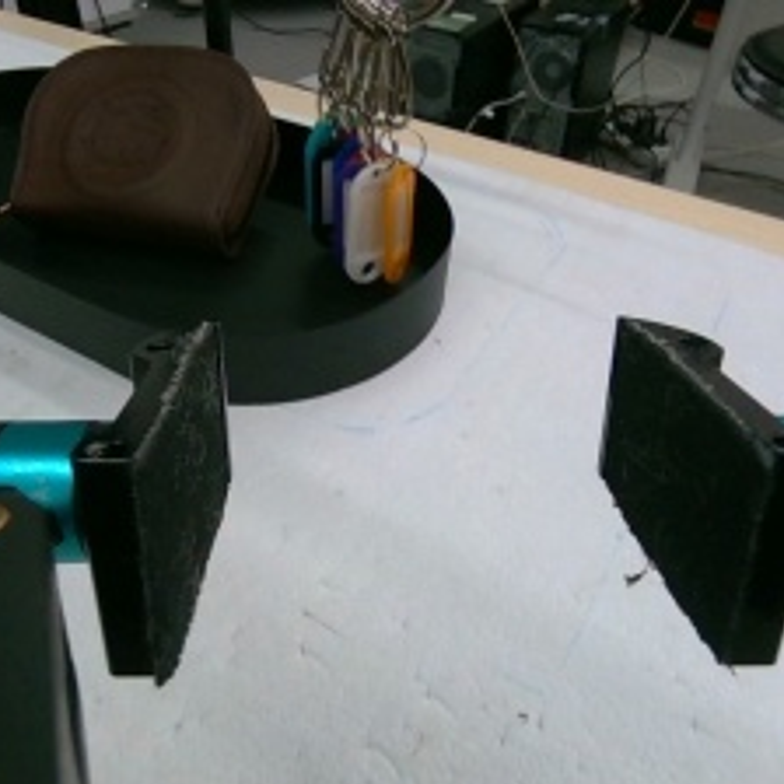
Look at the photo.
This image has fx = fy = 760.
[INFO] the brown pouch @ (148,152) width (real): 11.0 centimetres
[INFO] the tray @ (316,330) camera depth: 24.6 centimetres
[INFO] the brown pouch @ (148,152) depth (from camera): 31.5 centimetres
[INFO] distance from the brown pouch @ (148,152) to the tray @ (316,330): 13.1 centimetres
